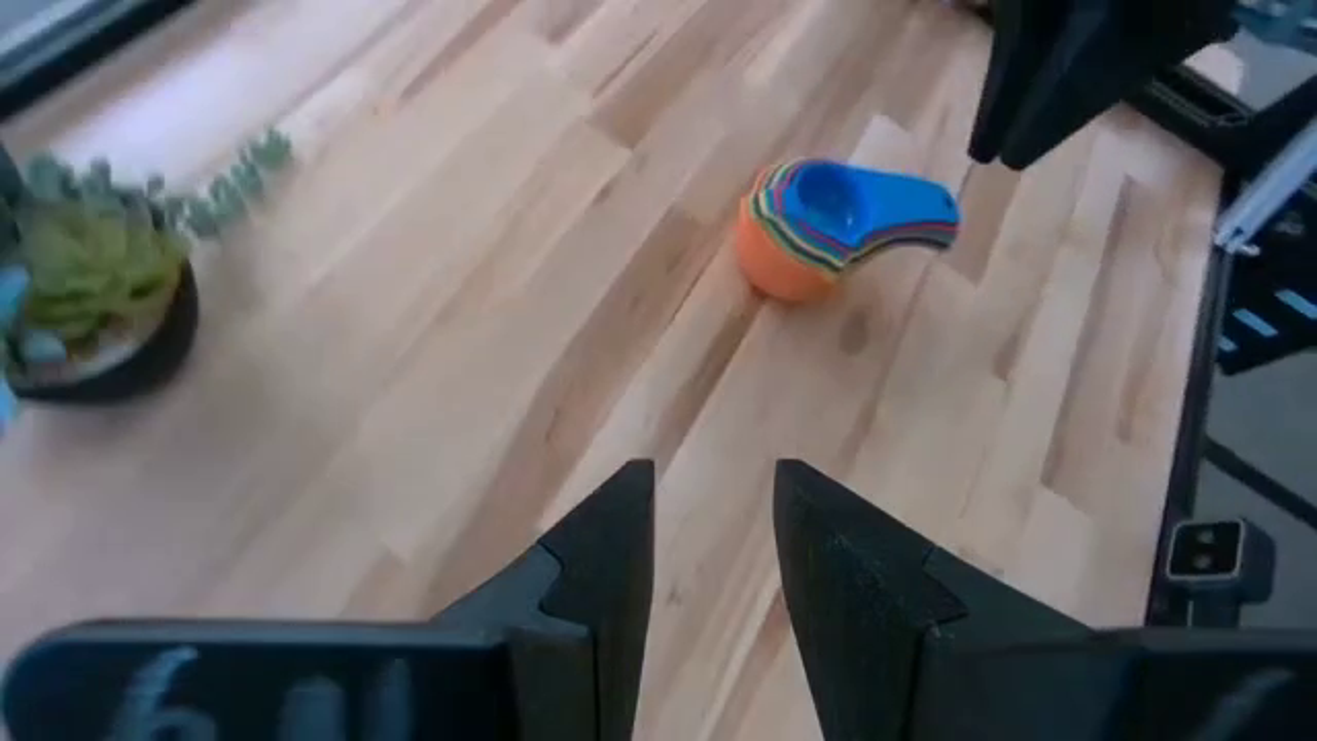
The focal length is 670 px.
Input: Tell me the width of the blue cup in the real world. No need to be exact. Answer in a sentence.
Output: Edge to edge, the blue cup spans 59 millimeters.
